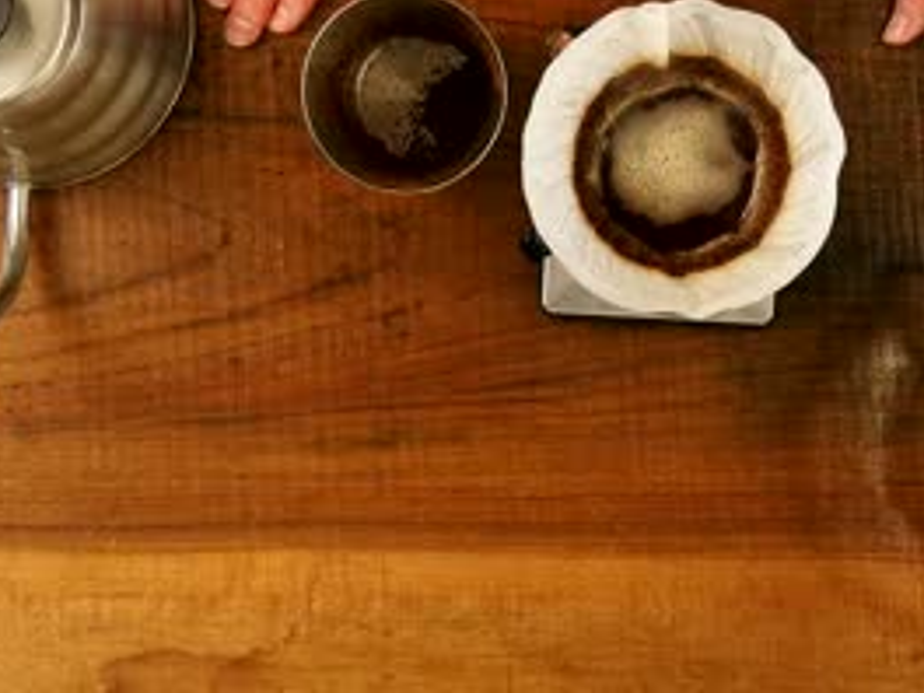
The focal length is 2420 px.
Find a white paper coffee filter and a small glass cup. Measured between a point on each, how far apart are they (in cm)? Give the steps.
White paper coffee filter: at (656, 50), depth ≈ 92.6 cm
Small glass cup: at (404, 92), depth ≈ 97.1 cm
Offset in the image plane ≈ 10.0 cm
Depth offset = 97.1 - 92.6 = 4.5 cm
Distance = √(offset in the image plane² + depth offset²) = √(10.0² + 4.5²) = 11.0 cm
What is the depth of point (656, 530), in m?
0.989
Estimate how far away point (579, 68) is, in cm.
91.6
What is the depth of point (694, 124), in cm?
94.2
